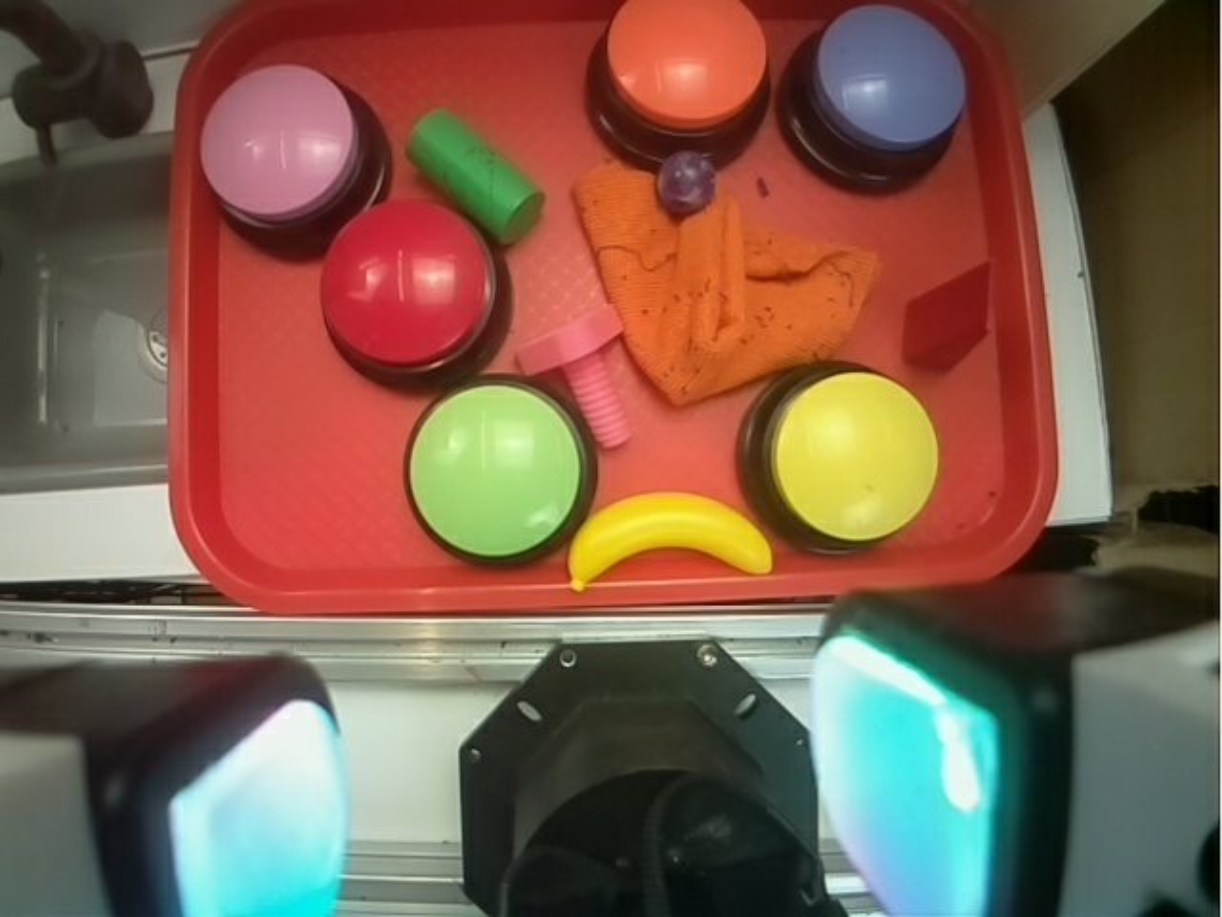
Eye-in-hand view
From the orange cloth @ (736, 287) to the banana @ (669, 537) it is 0.108m.
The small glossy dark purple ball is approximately 0.025m in width.
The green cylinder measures 0.028m across.
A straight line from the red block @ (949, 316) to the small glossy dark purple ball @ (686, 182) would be 0.128m long.
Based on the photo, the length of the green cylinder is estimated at 0.067m.
